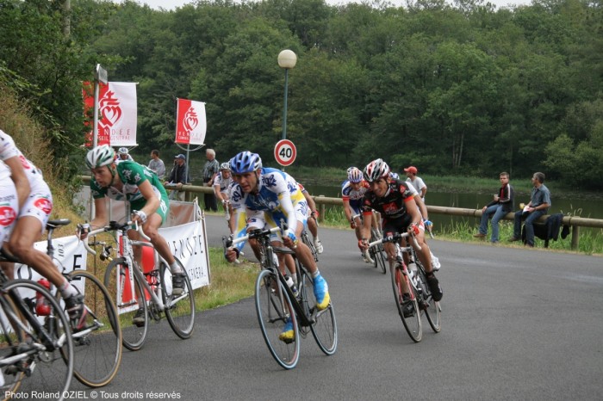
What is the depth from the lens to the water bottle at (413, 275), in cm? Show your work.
Edges: (411, 263), (416, 286)
Actual size parallel to the image plane: about 24.8 cm
Size in the image = sqrt((416 - 411)^2 + (286 - 263)^2) = 24 px
Focal length: about 860 px
Distance = focal length * actual size / size in the image = 860 * 24.8 / 24 = 888.7 cm
